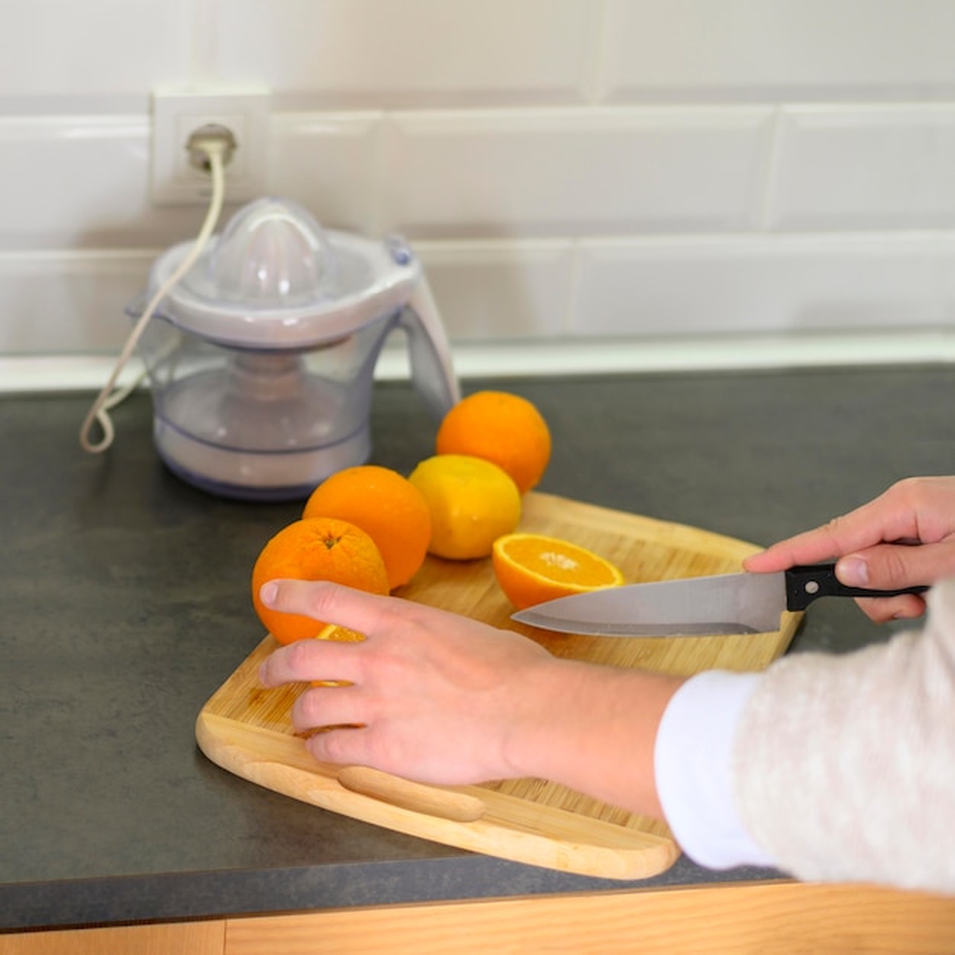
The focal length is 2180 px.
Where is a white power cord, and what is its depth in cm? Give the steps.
Position in the image: (214, 211)
Edges: (92, 452), (229, 138)
Span in pixels = √((229 − 92)² + (452 − 138)²) = 343 px
Physical span ≈ 22.9 cm
Depth = focal length × physical span / span in pixels = 2180 × 22.9 / 343 = 145.5 cm
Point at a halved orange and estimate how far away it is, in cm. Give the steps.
Position in the image: (548, 569)
Edges: (493, 563), (623, 575)
Span in pixels = √((623 − 493)² + (575 − 563)²) = 131 px
Physical span ≈ 7.7 cm
Depth = focal length × physical span / span in pixels = 2180 × 7.7 / 131 = 128.1 cm
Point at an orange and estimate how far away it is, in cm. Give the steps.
Position in the image: (315, 563)
Edges: (254, 606), (368, 536)
Span in pixels = √((368 − 254)² + (606 − 536)²) = 134 px
Physical span ≈ 7.5 cm
Depth = focal length × physical span / span in pixels = 2180 × 7.5 / 134 = 122.0 cm
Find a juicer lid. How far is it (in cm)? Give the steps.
Position in the image: (284, 281)
Edges: (150, 287), (418, 272)
Span in pixels = √((418 − 150)² + (287 − 272)²) = 268 px
Physical span ≈ 16.7 cm
Depth = focal length × physical span / span in pixels = 2180 × 16.7 / 268 = 135.8 cm
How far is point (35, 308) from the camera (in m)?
1.49
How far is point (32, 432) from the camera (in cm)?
146.7
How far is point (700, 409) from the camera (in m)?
1.58
